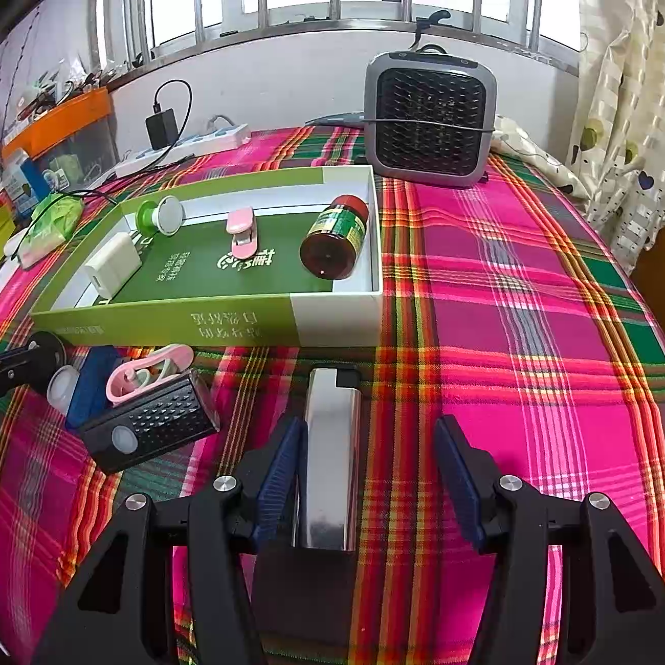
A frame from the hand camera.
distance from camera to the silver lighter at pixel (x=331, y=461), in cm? ~10.9 cm
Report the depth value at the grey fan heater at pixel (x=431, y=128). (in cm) ~21.9 cm
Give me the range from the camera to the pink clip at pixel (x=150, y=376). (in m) ~0.123 m
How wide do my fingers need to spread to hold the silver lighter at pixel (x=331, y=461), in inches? ~0.8 in
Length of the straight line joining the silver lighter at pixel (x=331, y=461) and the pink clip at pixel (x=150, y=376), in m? ~0.094 m
